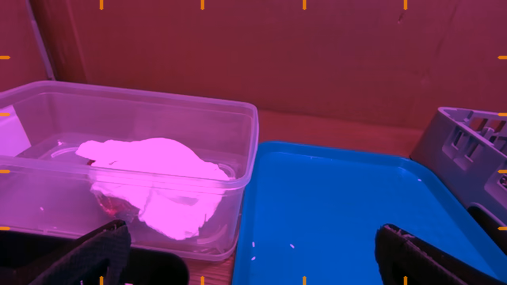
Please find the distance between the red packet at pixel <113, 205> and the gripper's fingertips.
About 210 millimeters

